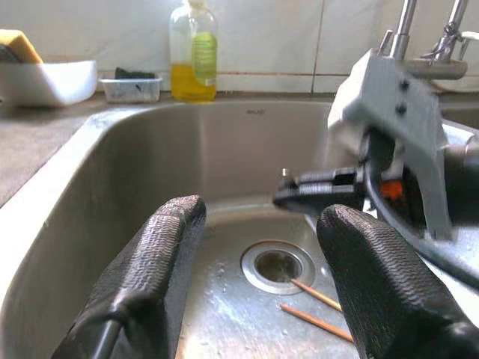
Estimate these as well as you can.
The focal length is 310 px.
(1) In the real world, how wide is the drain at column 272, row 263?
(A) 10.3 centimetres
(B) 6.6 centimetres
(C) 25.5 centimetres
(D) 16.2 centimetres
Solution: (A)
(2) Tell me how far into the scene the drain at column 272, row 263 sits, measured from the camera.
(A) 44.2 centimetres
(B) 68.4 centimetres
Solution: (A)
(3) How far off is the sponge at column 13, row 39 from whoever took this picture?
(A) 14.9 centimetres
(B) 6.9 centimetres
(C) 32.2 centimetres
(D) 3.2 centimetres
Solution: (C)
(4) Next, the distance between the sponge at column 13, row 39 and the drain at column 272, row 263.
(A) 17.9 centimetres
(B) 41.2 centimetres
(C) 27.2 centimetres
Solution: (B)
